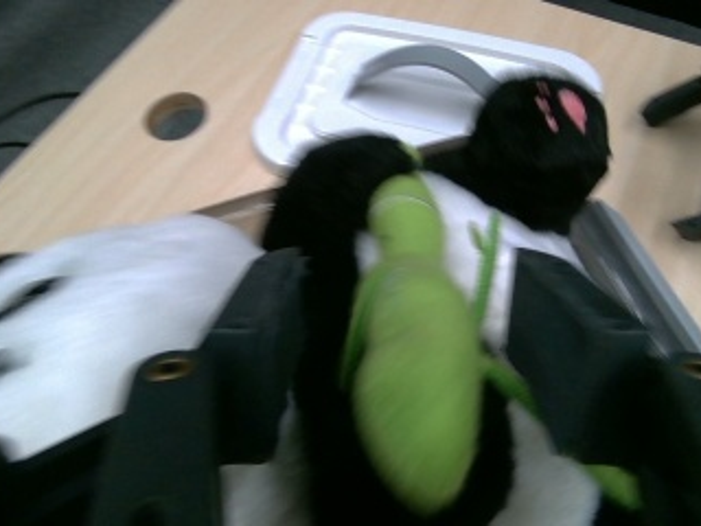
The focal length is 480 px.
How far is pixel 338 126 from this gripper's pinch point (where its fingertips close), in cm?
27.4

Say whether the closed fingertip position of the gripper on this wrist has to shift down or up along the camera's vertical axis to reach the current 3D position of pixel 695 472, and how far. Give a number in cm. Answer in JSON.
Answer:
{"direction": "down", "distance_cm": 1.7}

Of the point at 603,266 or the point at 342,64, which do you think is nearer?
the point at 603,266

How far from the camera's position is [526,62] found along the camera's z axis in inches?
14.55

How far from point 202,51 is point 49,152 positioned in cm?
14.7

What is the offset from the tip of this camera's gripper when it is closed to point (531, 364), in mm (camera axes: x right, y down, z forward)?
(21, 12, -25)

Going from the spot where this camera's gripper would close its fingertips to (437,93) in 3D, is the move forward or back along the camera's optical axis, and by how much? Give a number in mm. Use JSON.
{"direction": "forward", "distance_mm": 257}

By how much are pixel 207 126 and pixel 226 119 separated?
1.6cm

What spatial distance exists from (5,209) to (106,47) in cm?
124.3

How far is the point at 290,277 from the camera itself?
8.9 cm

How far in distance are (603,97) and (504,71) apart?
0.08m

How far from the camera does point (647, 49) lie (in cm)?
38.0

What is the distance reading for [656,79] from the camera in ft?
1.20

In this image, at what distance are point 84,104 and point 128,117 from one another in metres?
0.04

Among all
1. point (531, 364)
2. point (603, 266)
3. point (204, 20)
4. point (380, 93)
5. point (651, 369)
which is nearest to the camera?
point (651, 369)

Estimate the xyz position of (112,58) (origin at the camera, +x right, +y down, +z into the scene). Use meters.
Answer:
(-0.663, -0.573, 1.342)

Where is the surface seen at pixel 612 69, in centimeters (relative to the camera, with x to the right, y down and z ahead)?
(21.0, -15.6, 37.3)

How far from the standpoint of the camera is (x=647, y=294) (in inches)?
6.68

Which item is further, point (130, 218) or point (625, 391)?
point (130, 218)

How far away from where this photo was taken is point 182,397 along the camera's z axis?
60 millimetres

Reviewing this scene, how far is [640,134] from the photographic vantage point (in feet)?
1.13

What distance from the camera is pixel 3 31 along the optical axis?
141.5 cm

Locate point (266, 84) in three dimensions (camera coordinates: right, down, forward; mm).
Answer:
(-68, -145, 388)

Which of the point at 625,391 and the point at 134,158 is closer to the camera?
the point at 625,391

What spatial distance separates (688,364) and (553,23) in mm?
418

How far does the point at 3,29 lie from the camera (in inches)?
55.85

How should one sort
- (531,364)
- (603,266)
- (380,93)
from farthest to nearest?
(380,93) > (603,266) > (531,364)
